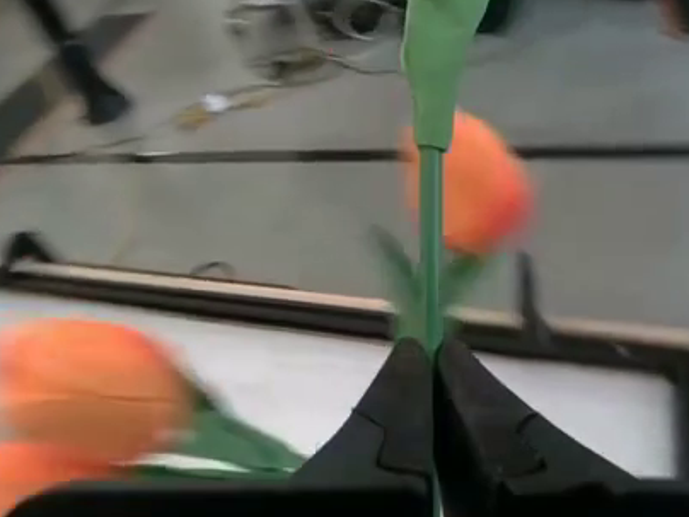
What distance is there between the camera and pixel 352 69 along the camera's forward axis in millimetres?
2585

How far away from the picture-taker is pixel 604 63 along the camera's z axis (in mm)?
2120

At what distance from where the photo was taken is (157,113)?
2776 millimetres

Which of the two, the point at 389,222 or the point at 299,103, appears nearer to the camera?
the point at 389,222

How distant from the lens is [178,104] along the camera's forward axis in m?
2.776

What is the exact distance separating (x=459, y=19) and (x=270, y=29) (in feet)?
10.661

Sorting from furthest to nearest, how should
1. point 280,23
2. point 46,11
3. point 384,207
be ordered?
point 280,23 → point 46,11 → point 384,207

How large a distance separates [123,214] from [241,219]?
55.2 cm

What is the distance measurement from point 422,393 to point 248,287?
1.635ft

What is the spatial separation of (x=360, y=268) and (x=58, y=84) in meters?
2.559

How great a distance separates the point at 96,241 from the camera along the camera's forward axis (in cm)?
217.9

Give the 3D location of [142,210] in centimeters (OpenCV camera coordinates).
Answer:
(-79.9, -18.8, 224.3)

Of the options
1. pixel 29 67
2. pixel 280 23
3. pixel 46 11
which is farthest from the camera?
pixel 29 67

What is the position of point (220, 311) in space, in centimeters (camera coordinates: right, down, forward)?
(-12.2, 5.3, 55.7)

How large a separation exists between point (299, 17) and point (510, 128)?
1.476 m

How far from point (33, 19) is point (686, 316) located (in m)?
2.882

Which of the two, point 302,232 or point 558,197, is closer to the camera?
point 558,197

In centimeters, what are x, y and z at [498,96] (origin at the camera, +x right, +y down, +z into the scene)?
(60.9, -63.7, 214.9)

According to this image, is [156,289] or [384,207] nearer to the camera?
[156,289]

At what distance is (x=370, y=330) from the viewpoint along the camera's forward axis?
49.6cm

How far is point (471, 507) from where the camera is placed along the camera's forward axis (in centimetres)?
7.0

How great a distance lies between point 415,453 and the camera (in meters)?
0.063

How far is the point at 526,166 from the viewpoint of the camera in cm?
183.8
